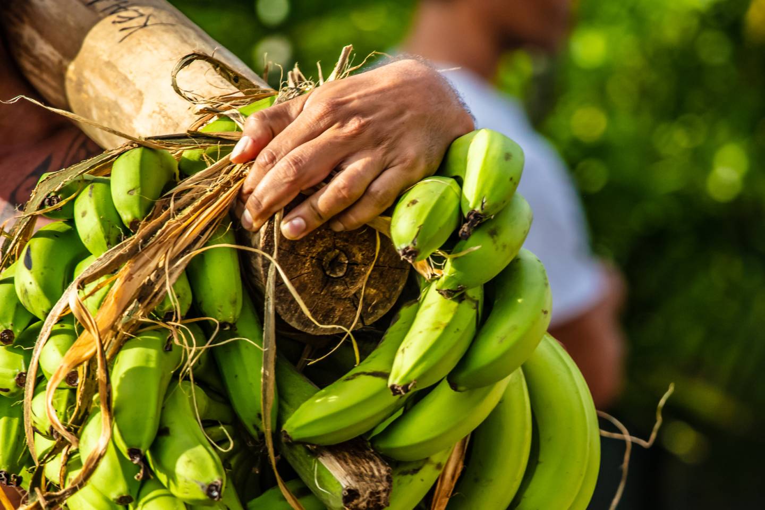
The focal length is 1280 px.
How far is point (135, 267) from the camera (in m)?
0.819
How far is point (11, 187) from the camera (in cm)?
108.2
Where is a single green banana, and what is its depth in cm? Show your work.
Position in the image: (244, 368)
Opposite edges: (243, 294), (253, 436)
Span in the image = √((253 - 243)² + (436 - 294)²) = 142 px
True span ≈ 9.5 cm
Depth = focal length × true span / span in the image = 1280 × 9.5 / 142 = 85.6 cm
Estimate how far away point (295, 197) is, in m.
0.858
